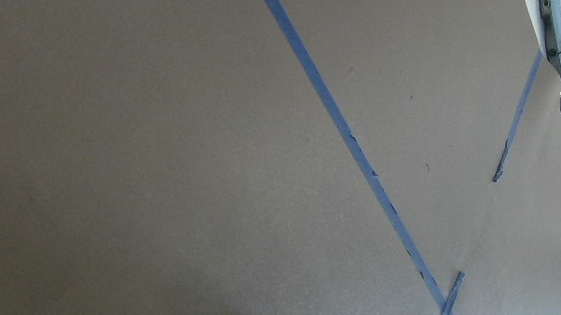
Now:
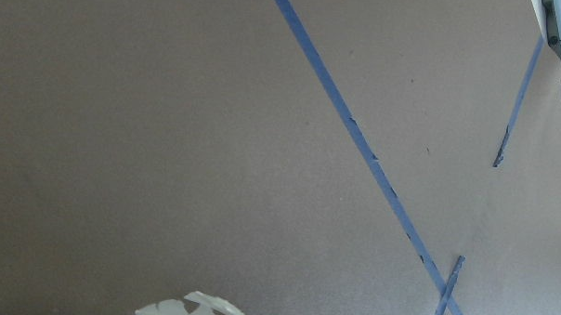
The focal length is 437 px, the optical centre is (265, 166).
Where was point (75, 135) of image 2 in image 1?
[78, 155]
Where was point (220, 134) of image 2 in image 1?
[221, 153]
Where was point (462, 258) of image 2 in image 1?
[461, 274]
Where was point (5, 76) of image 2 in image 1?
[9, 99]
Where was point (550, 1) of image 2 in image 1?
[548, 14]
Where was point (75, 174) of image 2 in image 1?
[78, 194]
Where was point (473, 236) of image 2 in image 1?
[473, 251]
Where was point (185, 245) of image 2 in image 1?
[186, 264]
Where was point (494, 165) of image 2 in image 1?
[493, 180]
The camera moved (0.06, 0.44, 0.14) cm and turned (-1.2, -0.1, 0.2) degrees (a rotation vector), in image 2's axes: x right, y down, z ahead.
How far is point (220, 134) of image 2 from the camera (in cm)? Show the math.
In image 1: (221, 153)
Lens distortion: small
With the camera's turn undone = (221, 153) rotated by (1.2, 0.1, -0.2) degrees = (222, 144)
Parallax in y = 144 - 134 = 10 px
Pixels from centre = 144 - 166 = -22 px
Depth = (focal length * move down - pixels from centre * move ahead) / parallax = (437 * 0.44 - (-22) * 0.14) / 10 = (192.28 - (-3.08)) / 10 = 195.36 / 10 = 19.5 cm
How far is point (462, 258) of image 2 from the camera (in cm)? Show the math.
In image 1: (461, 274)
Lens distortion: small
With the camera's turn undone = (461, 274) rotated by (1.2, 0.1, -0.2) degrees = (461, 264)
Parallax in y = 264 - 258 = 6 px, too small to triangulate
Depth by eye ≈ 35.7 cm
